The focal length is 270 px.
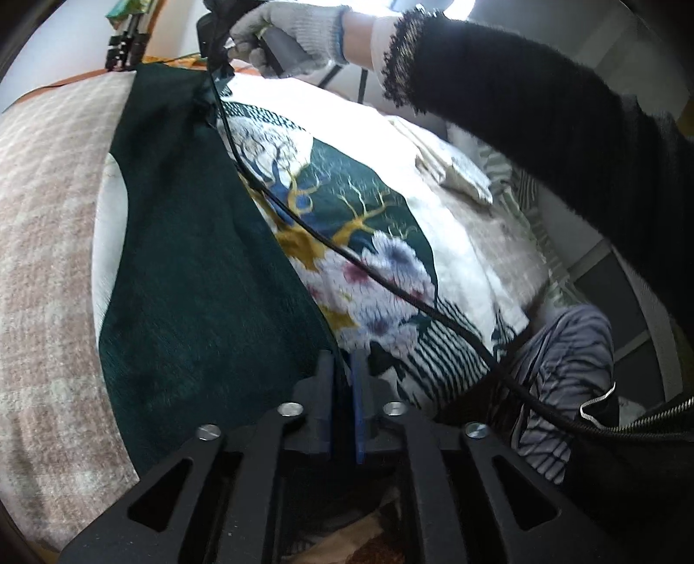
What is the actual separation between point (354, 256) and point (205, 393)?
4.78 inches

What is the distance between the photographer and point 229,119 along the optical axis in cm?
20.6

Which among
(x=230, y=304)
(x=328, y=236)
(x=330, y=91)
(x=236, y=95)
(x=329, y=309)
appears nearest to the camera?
(x=230, y=304)

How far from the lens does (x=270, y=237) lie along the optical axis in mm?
139

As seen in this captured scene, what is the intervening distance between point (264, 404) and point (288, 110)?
1.085 feet

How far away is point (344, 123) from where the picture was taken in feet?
1.107

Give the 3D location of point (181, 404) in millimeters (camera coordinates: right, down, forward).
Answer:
(-65, 47, 85)

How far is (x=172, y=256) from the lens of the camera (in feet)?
0.366

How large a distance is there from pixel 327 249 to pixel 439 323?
0.093 m

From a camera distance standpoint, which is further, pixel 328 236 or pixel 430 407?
pixel 328 236

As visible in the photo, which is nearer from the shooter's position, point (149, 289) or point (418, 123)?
point (149, 289)

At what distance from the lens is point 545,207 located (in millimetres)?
1028

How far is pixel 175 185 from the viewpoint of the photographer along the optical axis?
0.131 m

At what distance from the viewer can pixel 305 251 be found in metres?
0.157

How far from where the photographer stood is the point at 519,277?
13.85 inches

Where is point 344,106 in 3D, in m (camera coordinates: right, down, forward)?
(0.002, -0.332, 0.407)

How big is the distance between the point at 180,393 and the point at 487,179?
646 millimetres

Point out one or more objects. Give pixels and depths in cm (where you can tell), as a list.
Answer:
- checked blanket (47,226)
- black cable (347,256)
- garment (195,269): 11.4 cm
